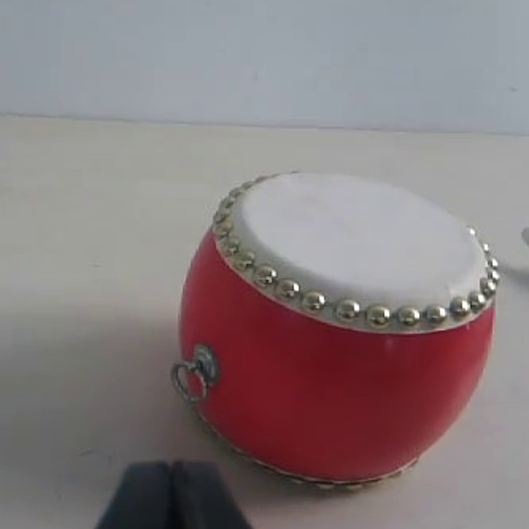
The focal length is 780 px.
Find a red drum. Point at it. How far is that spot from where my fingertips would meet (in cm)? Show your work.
Where the fingertips would meet: at (173, 517), depth: about 12.0 cm
Red drum: at (335, 315), depth: about 29.3 cm
Forward = object depth - fingertip depth = 29.3 - 12.0 = 17.3 cm
Right of the fingertips: about 6.3 cm
Down from the fingertips: about -3.0 cm
Straight-line distance = sqrt(forward^2 + right^2 + down^2) = sqrt(17.3^2 + 6.3^2 + (-3.0)^2) = 18.7 cm
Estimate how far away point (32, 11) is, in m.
0.609
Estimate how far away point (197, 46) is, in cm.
64.9
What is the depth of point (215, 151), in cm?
64.3
